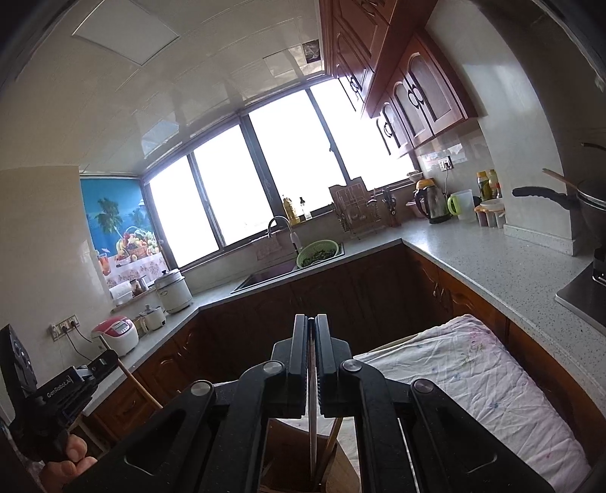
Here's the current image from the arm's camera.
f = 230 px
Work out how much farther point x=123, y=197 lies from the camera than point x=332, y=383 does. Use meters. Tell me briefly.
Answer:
Something like 1.68 m.
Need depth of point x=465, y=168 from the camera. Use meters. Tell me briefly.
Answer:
Around 1.09 m.
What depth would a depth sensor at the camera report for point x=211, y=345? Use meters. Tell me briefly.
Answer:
1.50 m or so.
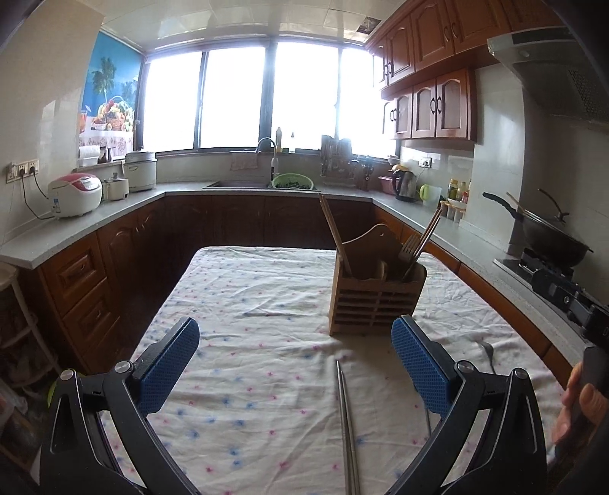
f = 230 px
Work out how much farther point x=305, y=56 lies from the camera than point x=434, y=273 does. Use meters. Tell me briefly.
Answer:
Something like 1.09 m.
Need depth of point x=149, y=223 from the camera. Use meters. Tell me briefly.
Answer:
Around 1.25 m.
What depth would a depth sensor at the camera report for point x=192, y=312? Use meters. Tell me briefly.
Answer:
0.41 m or so.
